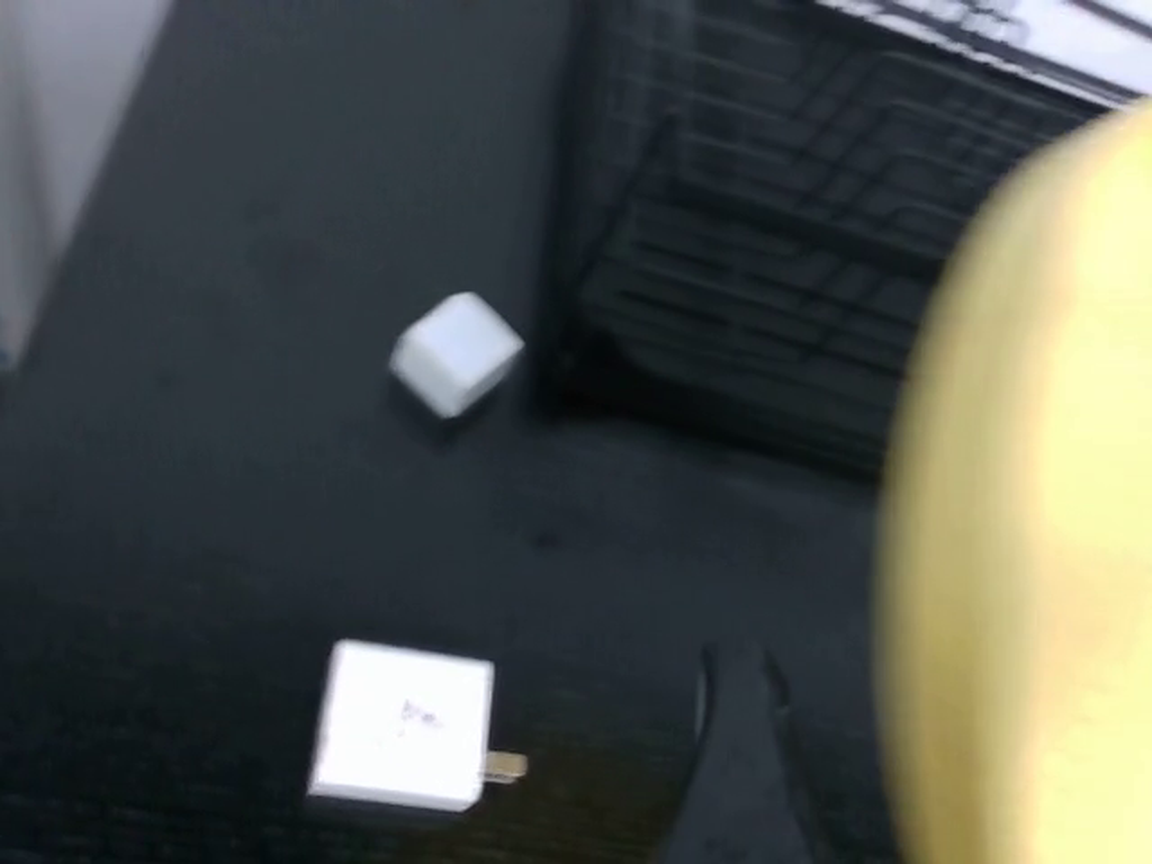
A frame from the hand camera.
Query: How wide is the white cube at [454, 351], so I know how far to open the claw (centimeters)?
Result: roughly 4.8 cm
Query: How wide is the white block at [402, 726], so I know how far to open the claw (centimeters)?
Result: roughly 5.7 cm
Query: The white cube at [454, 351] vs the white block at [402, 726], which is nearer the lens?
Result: the white block
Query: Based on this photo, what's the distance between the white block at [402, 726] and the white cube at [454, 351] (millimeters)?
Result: roughly 153 mm
